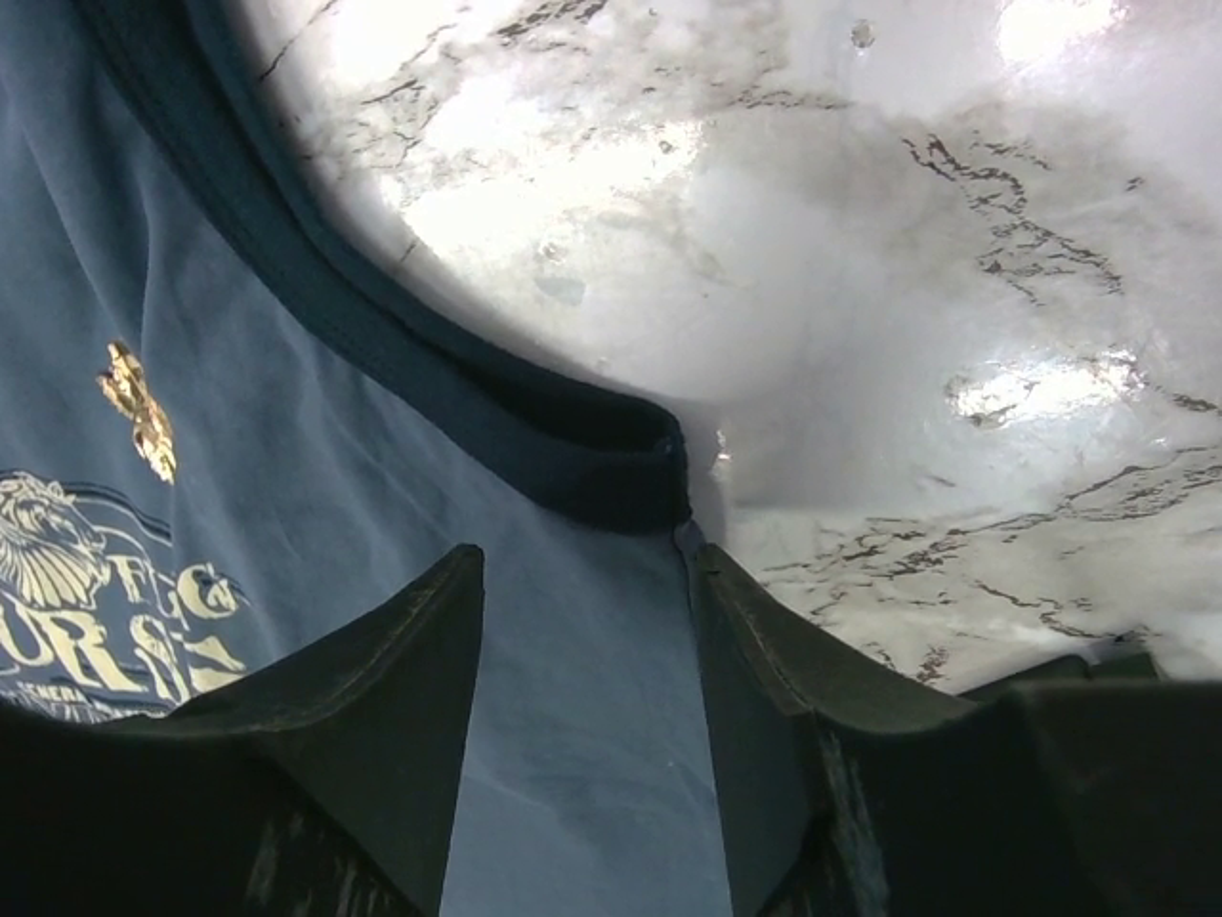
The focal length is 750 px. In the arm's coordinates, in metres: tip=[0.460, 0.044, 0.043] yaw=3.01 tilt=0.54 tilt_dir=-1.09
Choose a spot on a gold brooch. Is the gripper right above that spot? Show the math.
Gold brooch: at (125, 386)
Spot straight below the gripper: (608, 528)
Gap right in the picture: about -0.136 m
Gap up in the picture: about 0.018 m
Picture right, in the arm's axes = (cos(yaw), sin(yaw)) = (cos(3.01), sin(3.01)) = (-0.991, 0.131)
Picture up, in the arm's axes = (-sin(yaw), cos(yaw)) = (-0.131, -0.991)
Move = gap right * picture right + gap up * picture up = -0.136 * (-0.991, 0.131) + 0.018 * (-0.131, -0.991) = (0.132, -0.036) m
Goal = tip + move = (0.460, 0.044) + (0.132, -0.036) = (0.592, 0.008) m
Distance to move = sqrt(0.132^2 + (-0.036)^2) = 0.137 m
Lined up (within 0.02 m)? 0.137 >= 0.02, so no
